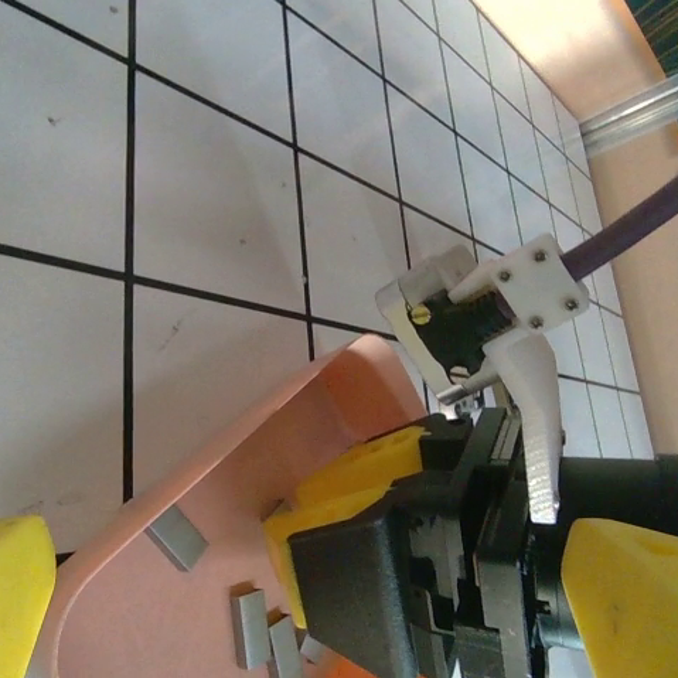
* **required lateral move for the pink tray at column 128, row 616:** Left
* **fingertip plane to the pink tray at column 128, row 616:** 55 mm
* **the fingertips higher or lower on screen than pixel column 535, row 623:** Higher
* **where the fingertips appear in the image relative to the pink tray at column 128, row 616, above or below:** Above
